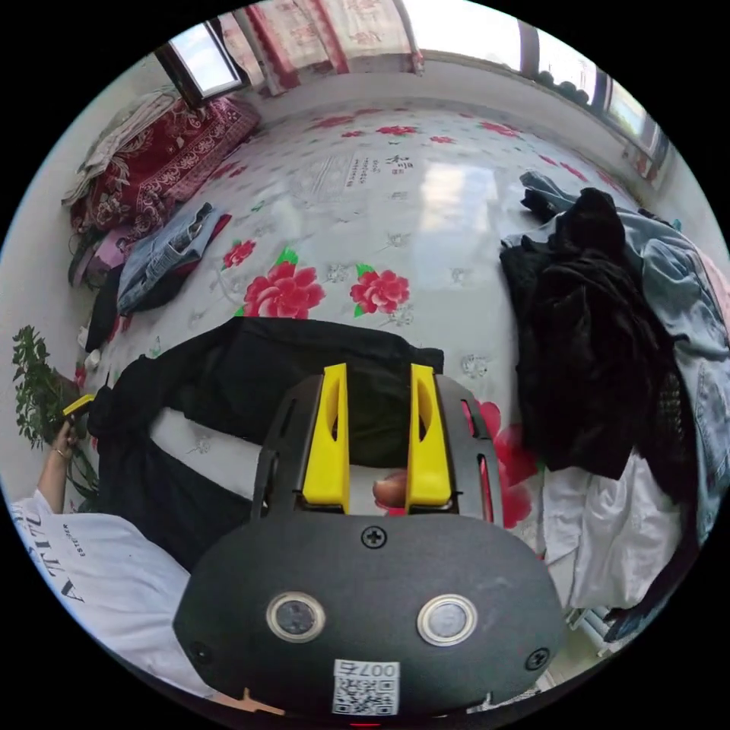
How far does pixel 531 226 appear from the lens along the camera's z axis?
0.277 meters

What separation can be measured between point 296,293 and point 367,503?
0.297 meters

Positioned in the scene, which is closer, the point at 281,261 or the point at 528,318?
the point at 528,318

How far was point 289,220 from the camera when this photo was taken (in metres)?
0.346

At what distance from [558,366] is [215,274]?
1.842 feet

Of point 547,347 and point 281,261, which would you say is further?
point 281,261

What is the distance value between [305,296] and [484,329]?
0.251 m

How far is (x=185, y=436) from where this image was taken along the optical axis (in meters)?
0.268

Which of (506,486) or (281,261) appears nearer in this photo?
(506,486)

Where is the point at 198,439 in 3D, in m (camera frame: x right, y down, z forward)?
(-0.264, 0.104, 0.264)

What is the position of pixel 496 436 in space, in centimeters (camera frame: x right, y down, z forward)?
(15.0, 7.3, 21.6)

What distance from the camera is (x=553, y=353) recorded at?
0.171 metres

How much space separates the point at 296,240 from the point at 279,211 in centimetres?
13.7

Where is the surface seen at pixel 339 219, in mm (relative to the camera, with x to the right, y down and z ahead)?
(-49, -277, 326)

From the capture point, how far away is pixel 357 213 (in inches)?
12.78

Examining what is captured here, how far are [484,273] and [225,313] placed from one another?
41.6 cm

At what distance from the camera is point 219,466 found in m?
0.249

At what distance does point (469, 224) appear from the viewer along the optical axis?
290mm

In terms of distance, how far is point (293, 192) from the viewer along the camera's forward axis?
37.6cm

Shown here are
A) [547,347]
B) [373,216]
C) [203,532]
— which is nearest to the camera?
[547,347]

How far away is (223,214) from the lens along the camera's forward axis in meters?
0.397

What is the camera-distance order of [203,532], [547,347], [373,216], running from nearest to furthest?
[547,347], [203,532], [373,216]

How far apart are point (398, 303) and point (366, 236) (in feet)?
0.466
